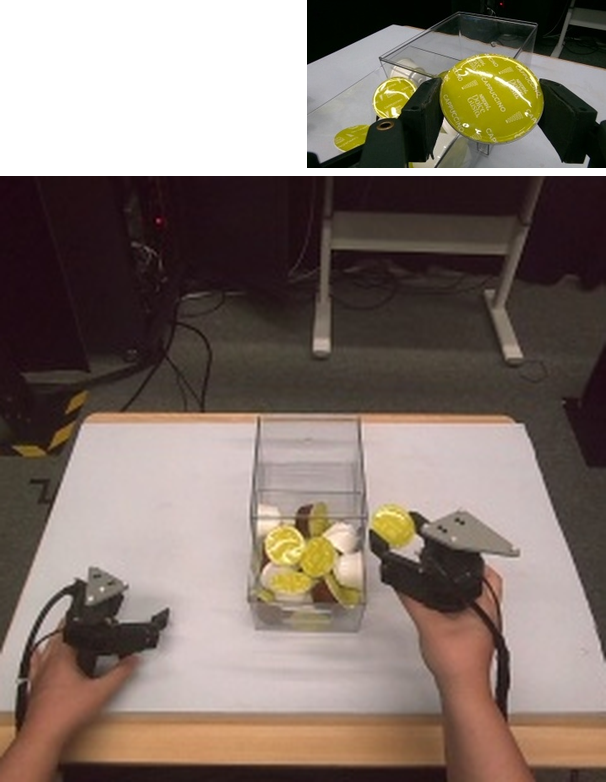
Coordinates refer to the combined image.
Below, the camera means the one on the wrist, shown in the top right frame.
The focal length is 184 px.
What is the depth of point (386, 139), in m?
0.06
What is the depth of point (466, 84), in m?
0.09
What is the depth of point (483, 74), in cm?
8.8
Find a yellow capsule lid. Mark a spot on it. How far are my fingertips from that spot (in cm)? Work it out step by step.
Where the fingertips would meet: at (489, 96), depth: about 11.2 cm
Yellow capsule lid: at (490, 99), depth: about 8.1 cm
Ahead = object depth - fingertip depth = 8.1 - 11.2 = -3.1 cm
Right of the fingertips: about -0.2 cm
Down from the fingertips: about -0.1 cm
Distance = sqrt(ahead^2 + right^2 + down^2) = sqrt((-3.1)^2 + (-0.2)^2 + (-0.1)^2) = 3.1 cm
